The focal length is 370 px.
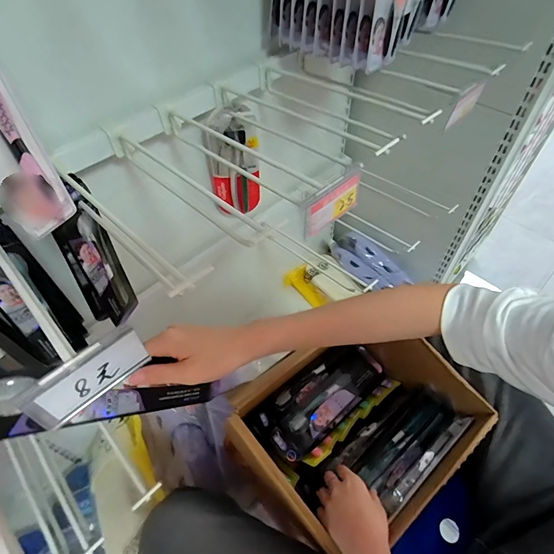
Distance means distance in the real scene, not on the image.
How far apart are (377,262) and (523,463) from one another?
0.690 meters

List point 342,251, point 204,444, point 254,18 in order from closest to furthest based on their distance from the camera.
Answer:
point 254,18, point 204,444, point 342,251

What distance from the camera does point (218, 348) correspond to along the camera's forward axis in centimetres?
35.0

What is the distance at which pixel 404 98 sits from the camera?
600mm

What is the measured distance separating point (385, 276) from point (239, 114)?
2.340 ft

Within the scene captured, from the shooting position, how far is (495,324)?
314 millimetres

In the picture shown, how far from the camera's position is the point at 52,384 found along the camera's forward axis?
232 mm

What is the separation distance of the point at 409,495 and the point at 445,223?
2.267 feet

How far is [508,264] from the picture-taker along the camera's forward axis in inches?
64.15

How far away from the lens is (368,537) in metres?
0.399

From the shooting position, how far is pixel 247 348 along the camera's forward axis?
1.148 ft

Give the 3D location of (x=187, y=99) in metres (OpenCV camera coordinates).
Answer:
(-0.131, -0.261, 0.547)

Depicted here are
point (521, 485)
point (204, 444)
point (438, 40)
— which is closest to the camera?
point (521, 485)

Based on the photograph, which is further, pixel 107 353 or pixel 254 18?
pixel 254 18

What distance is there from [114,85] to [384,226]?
759 millimetres

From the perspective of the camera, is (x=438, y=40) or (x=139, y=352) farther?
(x=438, y=40)

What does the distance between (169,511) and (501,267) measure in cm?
163.7

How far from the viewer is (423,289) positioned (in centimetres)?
37.2

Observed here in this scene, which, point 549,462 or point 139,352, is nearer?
point 139,352

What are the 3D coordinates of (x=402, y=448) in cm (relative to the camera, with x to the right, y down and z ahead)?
(18.7, 25.6, 55.8)

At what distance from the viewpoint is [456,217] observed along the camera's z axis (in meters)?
0.948

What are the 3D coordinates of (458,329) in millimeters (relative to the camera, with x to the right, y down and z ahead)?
(172, 50, 354)

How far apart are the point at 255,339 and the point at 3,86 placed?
0.262 m
